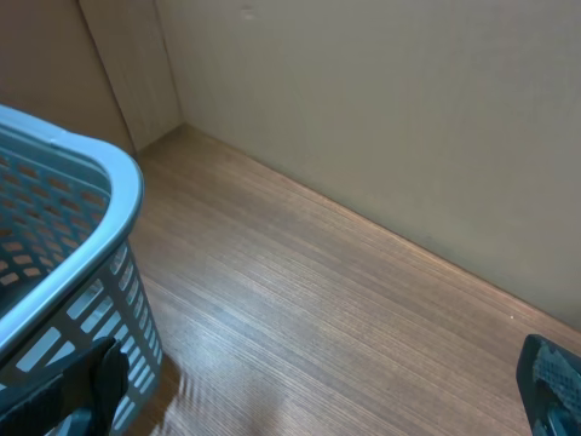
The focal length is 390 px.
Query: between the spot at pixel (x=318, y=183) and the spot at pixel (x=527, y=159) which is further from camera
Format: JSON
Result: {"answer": "spot at pixel (x=318, y=183)"}
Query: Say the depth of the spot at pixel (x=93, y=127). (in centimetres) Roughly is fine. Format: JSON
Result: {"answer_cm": 64}
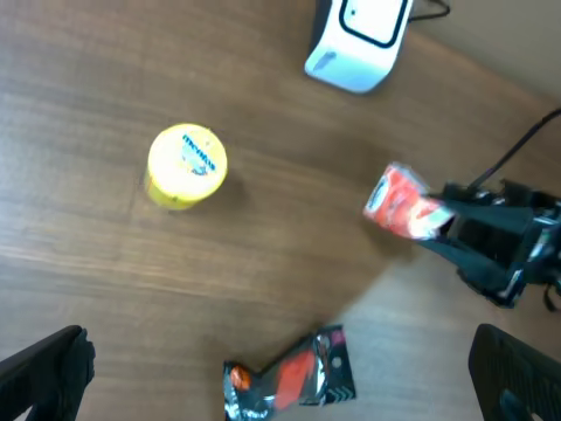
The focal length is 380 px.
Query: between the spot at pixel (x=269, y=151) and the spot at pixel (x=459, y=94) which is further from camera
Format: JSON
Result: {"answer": "spot at pixel (x=459, y=94)"}
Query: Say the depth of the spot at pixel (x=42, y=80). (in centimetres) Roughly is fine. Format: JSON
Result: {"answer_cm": 33}
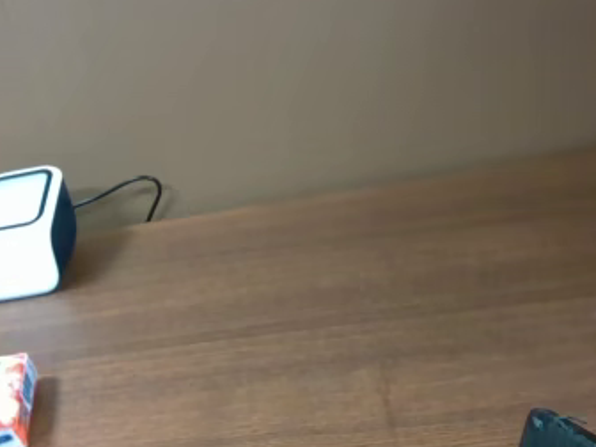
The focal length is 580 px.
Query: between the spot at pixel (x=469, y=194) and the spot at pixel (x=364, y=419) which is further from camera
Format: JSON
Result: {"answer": "spot at pixel (x=469, y=194)"}
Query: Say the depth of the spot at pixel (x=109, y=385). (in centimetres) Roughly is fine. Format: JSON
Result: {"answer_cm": 39}
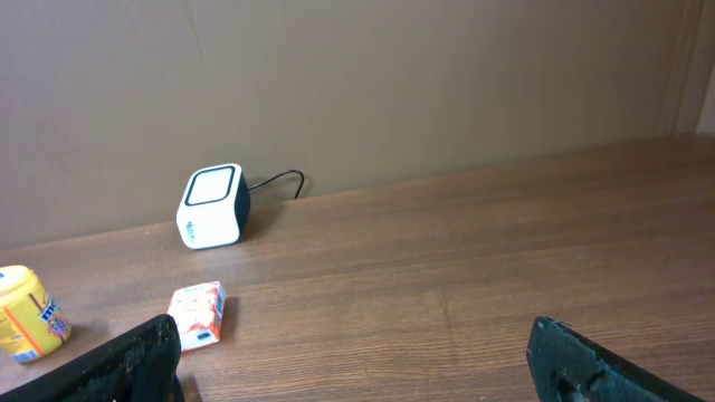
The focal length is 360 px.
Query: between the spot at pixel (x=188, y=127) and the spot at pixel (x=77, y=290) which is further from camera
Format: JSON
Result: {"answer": "spot at pixel (x=188, y=127)"}
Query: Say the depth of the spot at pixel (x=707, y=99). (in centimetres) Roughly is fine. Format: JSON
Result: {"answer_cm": 57}
